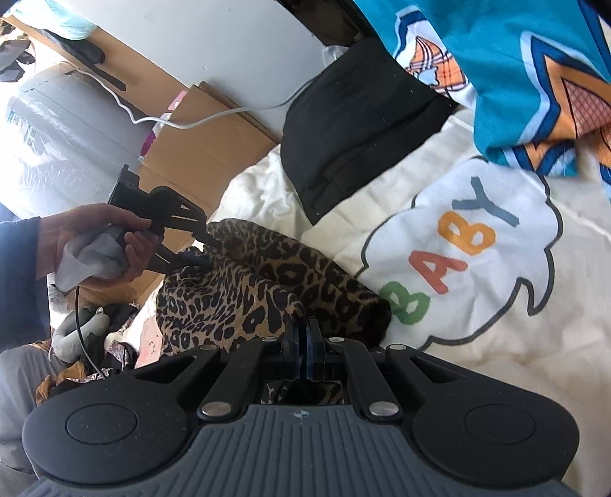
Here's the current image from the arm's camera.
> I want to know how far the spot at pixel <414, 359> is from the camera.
81 millimetres
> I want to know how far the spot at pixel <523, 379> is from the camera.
110 millimetres
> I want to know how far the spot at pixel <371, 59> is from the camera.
337 millimetres
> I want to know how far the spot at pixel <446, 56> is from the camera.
199 millimetres
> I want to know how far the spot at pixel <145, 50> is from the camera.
361 millimetres
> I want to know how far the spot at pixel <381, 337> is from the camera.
184 millimetres
